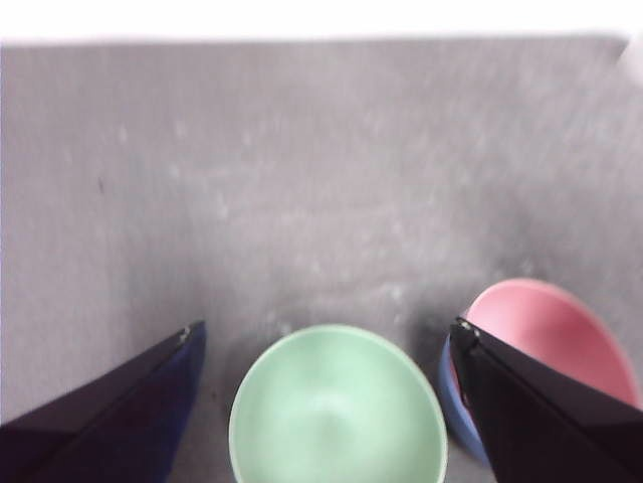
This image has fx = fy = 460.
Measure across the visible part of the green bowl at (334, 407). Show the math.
True size ~ 14.7 cm
Opposite edges: (234, 404), (438, 404)
Apparent size = 438 - 234 = 204 px
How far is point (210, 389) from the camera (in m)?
0.387
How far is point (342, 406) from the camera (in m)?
0.383
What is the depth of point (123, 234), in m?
0.470
